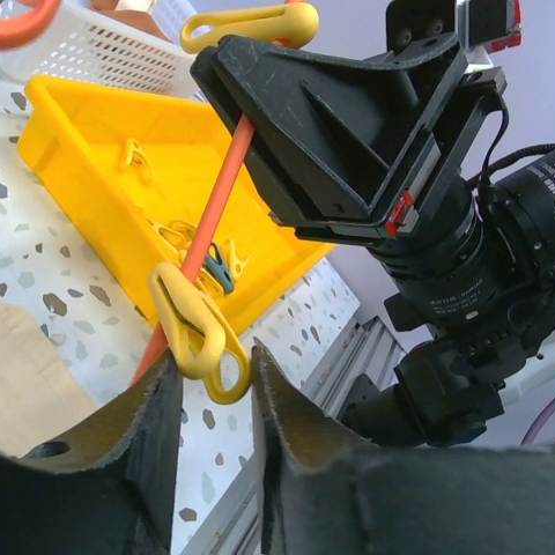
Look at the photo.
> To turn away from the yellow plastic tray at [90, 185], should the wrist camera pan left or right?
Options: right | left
right
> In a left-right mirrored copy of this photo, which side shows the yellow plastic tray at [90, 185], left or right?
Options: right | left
right
